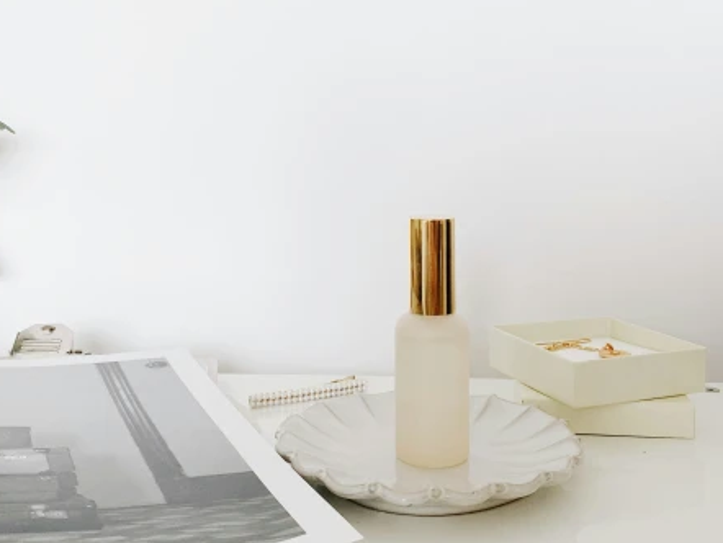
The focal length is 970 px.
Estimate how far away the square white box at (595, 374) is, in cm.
70.1
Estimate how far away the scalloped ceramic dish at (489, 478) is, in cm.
60.4
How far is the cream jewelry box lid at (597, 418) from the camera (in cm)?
69.6
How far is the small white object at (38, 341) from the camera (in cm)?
87.3
